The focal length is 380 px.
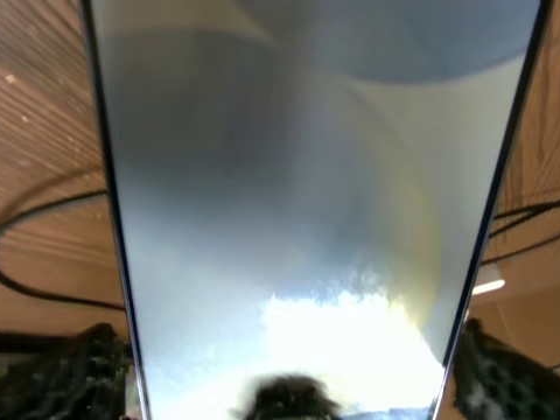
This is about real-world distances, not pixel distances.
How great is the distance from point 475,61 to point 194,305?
6.7 centimetres

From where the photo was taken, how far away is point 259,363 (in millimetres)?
86

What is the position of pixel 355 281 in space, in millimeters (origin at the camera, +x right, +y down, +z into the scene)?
(15, 14, 75)

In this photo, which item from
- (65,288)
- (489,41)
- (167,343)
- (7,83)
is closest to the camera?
(489,41)

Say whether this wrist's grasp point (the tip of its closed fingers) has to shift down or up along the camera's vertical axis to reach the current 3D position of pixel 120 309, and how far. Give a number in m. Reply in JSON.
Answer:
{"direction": "down", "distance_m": 0.063}

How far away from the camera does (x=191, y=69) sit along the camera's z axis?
0.195ft

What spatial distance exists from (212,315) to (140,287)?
0.016 meters

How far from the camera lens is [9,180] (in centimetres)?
17.3

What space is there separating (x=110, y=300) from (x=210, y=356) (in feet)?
0.967

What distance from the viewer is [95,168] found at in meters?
0.175

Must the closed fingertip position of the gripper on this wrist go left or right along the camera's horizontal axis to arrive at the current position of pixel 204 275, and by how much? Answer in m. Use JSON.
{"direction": "left", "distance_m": 0.017}

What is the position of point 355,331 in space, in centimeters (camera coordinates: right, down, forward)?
(1.6, 2.6, 8.1)

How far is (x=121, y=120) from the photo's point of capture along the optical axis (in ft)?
0.206

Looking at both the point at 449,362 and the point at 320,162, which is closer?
the point at 320,162

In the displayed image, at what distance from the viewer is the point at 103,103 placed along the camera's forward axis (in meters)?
0.062

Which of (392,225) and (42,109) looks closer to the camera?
(392,225)

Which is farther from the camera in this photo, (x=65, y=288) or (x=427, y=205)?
(x=65, y=288)

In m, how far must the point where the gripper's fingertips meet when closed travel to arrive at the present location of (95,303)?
0.305

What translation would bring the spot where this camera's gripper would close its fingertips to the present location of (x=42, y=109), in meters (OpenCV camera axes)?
(-0.089, -0.071, 0.045)

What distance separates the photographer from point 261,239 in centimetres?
7.2

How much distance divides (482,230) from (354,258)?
0.083 feet

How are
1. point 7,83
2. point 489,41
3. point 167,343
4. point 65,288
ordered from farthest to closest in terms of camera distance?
point 65,288
point 7,83
point 167,343
point 489,41

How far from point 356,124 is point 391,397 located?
0.220ft

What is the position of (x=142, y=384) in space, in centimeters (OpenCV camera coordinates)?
(-3.2, 4.1, 9.0)

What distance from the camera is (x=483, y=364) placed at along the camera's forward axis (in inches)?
3.25

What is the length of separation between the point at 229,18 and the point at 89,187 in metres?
0.157

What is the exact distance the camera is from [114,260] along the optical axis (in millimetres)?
270
